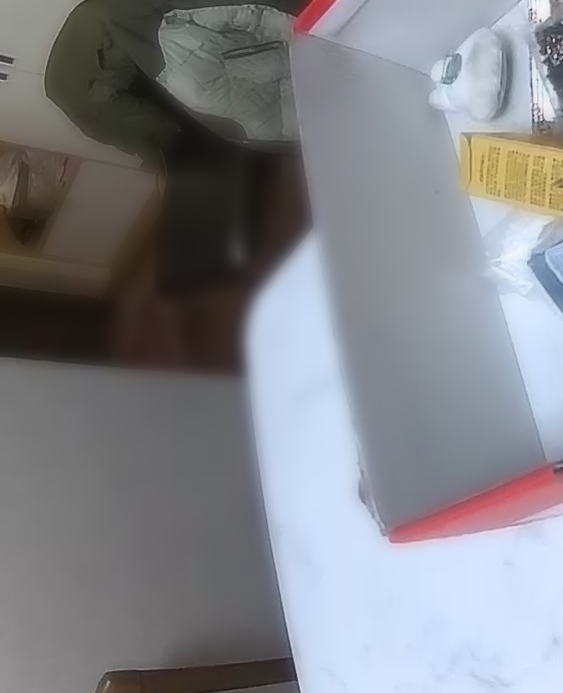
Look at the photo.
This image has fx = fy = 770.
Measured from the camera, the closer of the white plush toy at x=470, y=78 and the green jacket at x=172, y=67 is the white plush toy.
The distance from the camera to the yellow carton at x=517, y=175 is 337 millimetres.
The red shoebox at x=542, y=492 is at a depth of 252 millimetres.
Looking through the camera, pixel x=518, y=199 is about 340 millimetres away.
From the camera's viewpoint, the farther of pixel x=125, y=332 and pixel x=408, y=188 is pixel x=125, y=332.
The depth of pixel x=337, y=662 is 505 millimetres.
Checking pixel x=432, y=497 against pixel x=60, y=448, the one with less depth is pixel x=432, y=497.
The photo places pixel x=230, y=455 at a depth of 1403 millimetres.
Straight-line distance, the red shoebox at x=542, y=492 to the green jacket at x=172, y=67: 1164 millimetres.
